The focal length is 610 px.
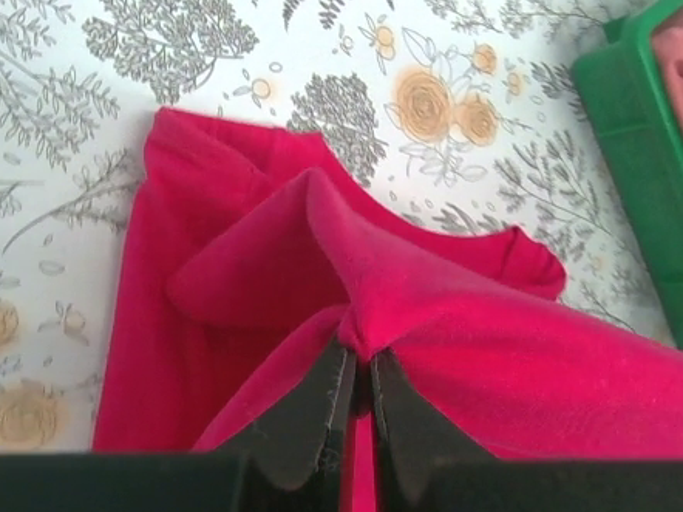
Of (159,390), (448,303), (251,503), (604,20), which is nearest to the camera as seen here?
(251,503)

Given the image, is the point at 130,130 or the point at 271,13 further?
the point at 271,13

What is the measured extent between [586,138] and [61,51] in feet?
1.06

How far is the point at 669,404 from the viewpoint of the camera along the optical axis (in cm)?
20.0

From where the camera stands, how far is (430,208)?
1.127 feet

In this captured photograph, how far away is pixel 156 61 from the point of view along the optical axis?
0.883 ft

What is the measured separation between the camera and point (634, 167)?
1.317 ft

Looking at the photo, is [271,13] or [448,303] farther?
[271,13]

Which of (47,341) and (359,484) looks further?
(47,341)

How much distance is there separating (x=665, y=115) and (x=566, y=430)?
255 millimetres

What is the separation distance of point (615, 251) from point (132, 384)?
33.9 cm

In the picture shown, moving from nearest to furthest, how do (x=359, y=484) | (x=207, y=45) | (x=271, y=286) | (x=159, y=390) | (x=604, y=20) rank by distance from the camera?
(x=359, y=484), (x=271, y=286), (x=159, y=390), (x=207, y=45), (x=604, y=20)

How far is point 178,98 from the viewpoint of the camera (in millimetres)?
274

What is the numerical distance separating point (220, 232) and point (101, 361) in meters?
0.07

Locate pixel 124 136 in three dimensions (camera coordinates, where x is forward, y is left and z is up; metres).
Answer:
(0.262, 0.092, 0.050)

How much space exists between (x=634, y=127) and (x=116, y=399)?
338 millimetres

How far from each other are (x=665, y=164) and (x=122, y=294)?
0.33m

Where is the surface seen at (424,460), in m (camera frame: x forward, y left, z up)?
(0.074, -0.010, -0.025)

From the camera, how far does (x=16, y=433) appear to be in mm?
240

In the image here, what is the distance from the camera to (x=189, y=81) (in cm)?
27.6

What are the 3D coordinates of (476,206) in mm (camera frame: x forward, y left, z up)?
(362, -81, 29)

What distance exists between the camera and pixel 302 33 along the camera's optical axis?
30.4 centimetres

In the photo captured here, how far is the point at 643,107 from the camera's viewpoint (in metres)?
0.36
